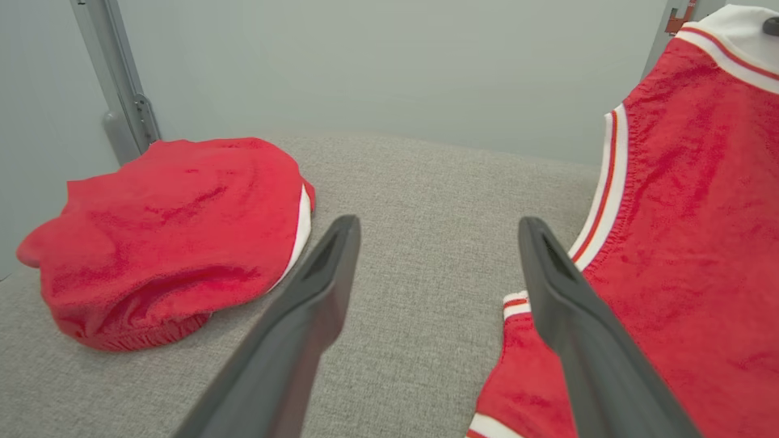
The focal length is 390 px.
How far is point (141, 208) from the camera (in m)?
0.22
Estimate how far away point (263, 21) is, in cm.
67.9
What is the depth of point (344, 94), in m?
0.72
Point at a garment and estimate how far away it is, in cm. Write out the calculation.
Pixel: (174, 239)
Endpoints: (47, 303), (297, 165)
Size in pixels = sqrt((297 - 47)^2 + (303 - 165)^2) = 286 px
Actual size: about 16.2 cm
Depth = focal length * actual size / size in pixels = 390 * 16.2 / 286 = 22.1 cm
